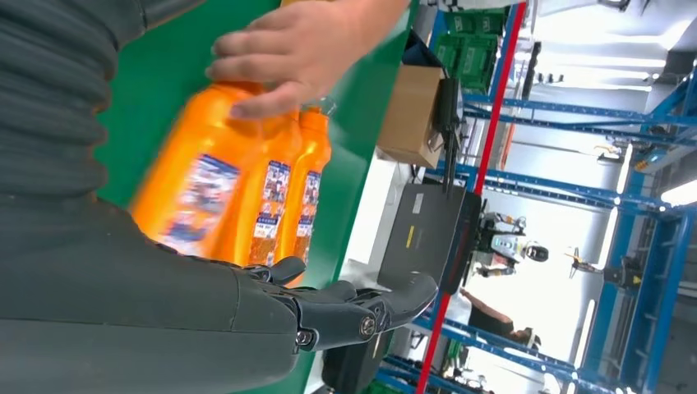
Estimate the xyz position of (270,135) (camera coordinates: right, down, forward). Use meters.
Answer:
(-0.095, -0.081, 0.435)

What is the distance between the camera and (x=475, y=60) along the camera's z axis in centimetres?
239.8

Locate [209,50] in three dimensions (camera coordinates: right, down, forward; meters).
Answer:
(-0.157, -0.172, 0.400)

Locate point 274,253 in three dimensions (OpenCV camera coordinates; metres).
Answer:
(-0.101, 0.072, 0.487)

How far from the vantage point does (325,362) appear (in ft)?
2.98

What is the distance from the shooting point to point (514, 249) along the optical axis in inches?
143.25

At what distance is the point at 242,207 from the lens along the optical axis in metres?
0.43

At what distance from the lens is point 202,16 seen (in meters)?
0.38

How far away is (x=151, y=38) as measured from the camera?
1.122 feet

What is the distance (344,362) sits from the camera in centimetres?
88.0

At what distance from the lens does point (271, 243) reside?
0.47 metres

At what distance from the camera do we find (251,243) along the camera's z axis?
0.44 m
